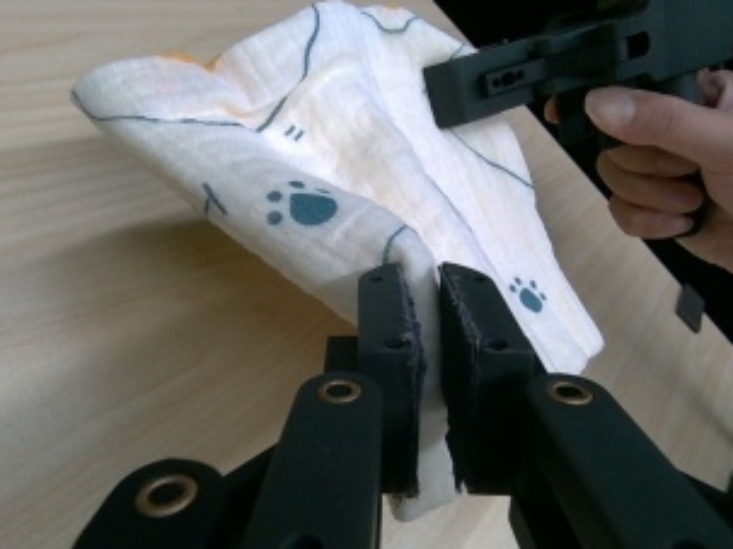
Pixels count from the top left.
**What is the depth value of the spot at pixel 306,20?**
160 mm

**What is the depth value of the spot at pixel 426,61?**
197 mm

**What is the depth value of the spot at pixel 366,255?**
96 mm

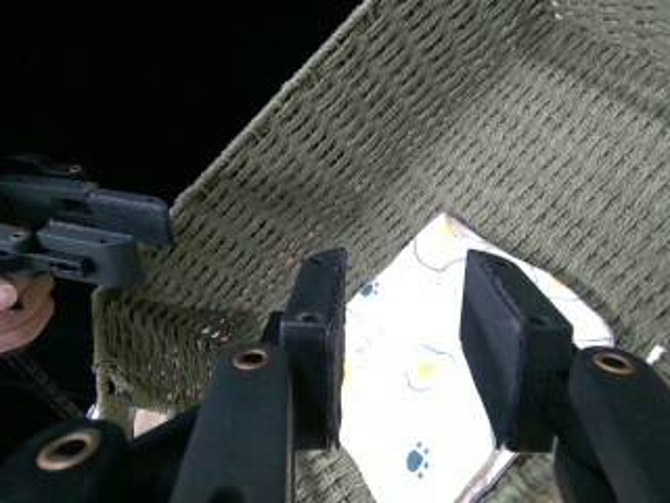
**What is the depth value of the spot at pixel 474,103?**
345 mm

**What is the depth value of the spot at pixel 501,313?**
82 mm

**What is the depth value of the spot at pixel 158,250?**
325 mm

